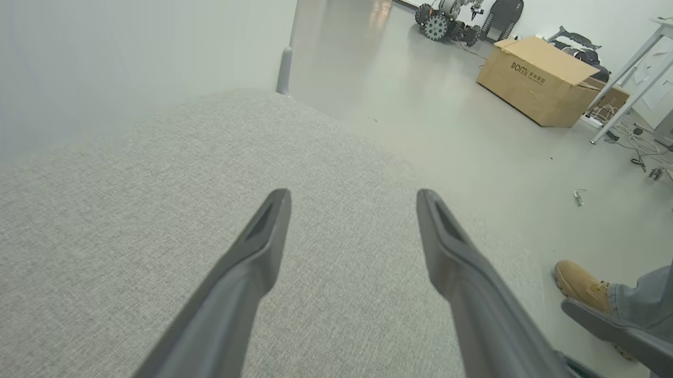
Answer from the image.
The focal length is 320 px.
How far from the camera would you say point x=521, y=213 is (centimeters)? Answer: About 114.5 cm
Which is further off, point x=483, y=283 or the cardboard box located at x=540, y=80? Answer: The cardboard box located at x=540, y=80
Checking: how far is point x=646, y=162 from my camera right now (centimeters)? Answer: About 188.4 cm
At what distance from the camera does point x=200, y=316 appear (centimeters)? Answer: About 6.6 cm
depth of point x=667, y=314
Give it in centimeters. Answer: About 63.6 cm
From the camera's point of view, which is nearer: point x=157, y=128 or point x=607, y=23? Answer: Point x=157, y=128
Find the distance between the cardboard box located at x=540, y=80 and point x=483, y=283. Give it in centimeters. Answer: About 218.2 cm
